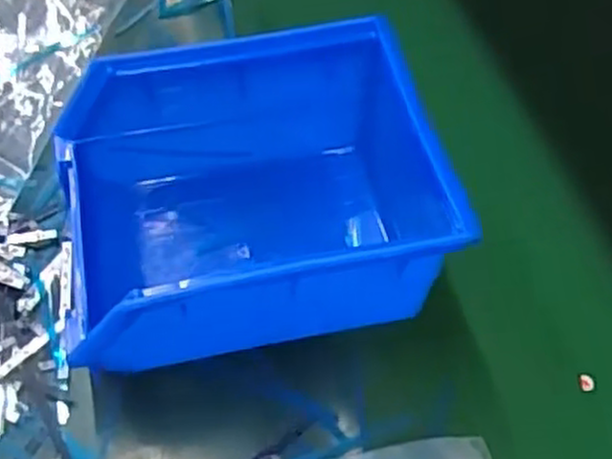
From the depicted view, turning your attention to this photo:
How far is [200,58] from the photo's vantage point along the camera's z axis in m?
0.286

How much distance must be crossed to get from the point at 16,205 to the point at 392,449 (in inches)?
7.36

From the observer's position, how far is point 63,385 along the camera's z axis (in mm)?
287

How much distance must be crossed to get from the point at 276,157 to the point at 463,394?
0.414 ft

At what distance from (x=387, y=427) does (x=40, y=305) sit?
143 mm

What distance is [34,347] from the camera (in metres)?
0.289

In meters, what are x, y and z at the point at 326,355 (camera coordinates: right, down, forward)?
(0.007, 0.049, 0.300)

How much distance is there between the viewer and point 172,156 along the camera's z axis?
32.3 cm

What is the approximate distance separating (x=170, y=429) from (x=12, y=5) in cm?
24.3

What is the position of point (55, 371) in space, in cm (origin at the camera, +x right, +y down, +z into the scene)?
(-9.6, 5.4, 28.8)

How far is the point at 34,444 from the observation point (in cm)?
27.4

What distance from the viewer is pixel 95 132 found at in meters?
0.305

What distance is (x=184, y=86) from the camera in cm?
29.4

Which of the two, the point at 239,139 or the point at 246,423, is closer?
the point at 246,423

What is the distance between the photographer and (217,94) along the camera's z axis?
30.1cm

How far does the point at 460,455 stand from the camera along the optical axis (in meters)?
0.286

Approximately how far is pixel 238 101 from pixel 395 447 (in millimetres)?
146

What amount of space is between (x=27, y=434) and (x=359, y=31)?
0.648 feet

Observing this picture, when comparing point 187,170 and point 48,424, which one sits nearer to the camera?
point 48,424

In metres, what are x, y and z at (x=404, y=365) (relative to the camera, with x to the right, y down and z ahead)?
(0.038, 0.053, 0.306)
